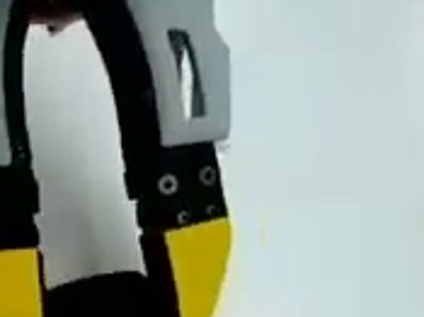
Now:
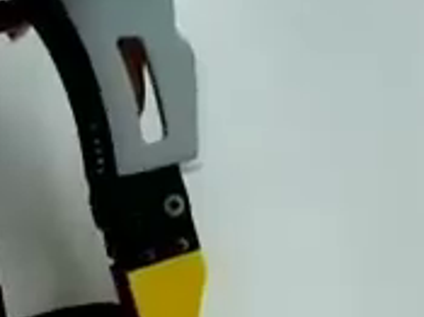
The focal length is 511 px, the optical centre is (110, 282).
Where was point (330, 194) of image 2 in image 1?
[327, 196]
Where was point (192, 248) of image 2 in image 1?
[221, 214]
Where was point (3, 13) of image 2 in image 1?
[54, 5]
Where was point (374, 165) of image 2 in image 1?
[365, 174]
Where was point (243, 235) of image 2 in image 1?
[252, 226]
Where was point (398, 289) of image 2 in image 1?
[390, 279]
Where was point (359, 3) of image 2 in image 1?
[350, 34]
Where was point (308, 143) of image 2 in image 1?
[307, 152]
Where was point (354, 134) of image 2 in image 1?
[347, 146]
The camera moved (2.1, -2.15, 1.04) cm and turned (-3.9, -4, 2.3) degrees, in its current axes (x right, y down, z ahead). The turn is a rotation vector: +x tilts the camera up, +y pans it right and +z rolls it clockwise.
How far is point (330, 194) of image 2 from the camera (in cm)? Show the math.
In image 1: (327, 196)
Lens distortion: too large to triangulate
Depth by eye: about 19.4 cm
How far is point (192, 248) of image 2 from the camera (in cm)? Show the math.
In image 1: (221, 214)
Lens distortion: small
With the camera's turn undone = (221, 214) rotated by (3.9, 4, -2.3) degrees = (257, 171)
Disparity in y = 171 - 248 = -77 px
Pixels from centre = 171 - 282 = -111 px
Depth = (focal length * move down - pixels from centre * move ahead) / disparity = (511 * (-2.15) - (-111) * 1.04) / (-77) = (-1098.65 - (-115.44)) / (-77) = -983.21 / (-77) = 12.8 cm
